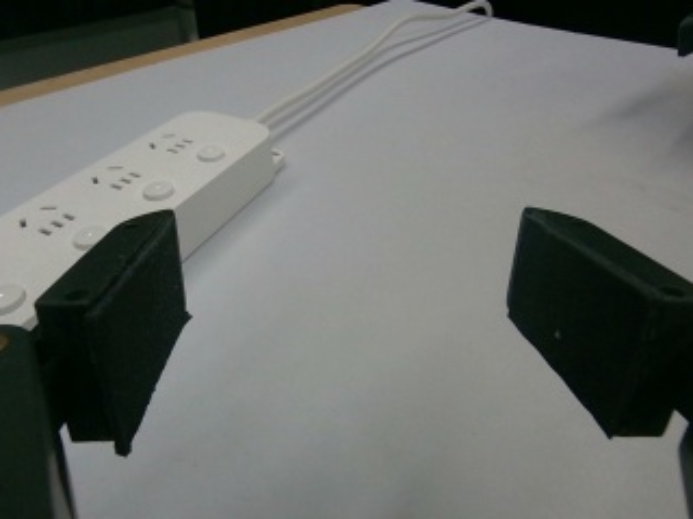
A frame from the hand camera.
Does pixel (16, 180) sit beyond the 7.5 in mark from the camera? yes
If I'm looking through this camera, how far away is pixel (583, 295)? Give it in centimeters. 8.8
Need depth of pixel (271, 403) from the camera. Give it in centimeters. 17.4
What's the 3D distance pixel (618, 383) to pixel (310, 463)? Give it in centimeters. 10.6
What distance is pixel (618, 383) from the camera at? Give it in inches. 3.2
